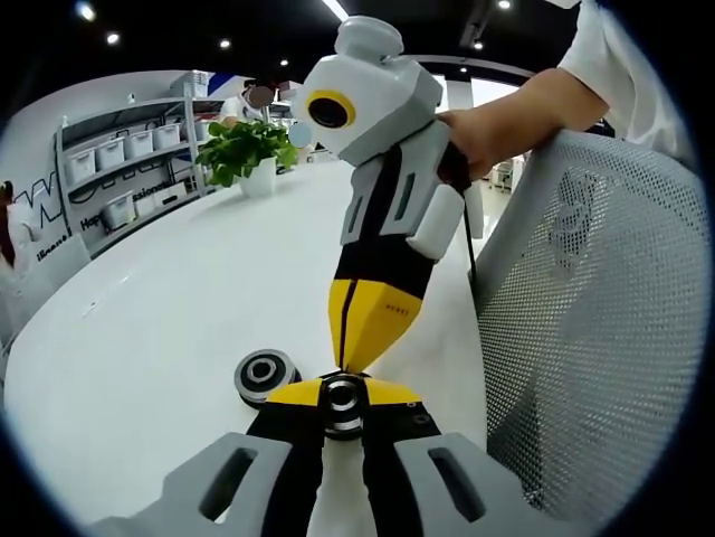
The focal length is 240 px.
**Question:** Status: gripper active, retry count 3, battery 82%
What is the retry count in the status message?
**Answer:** The retry count is 3.

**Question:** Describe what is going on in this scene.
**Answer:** A gripper with yellow-tipped fingers is holding a small round wheel-like part above a white table, while a person's hand holds a second similar gripper whose tips meet it. Another round black-and-silver part lies on the table nearby. In the background there are a potted green plant, shelves with white bins, a mesh-backed chair and other people in a room with a dark ceiling.

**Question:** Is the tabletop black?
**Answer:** No, it's white.

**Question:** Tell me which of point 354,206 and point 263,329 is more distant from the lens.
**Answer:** point 263,329

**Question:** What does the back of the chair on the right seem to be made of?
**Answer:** It seems to be made of a grey woven mesh.

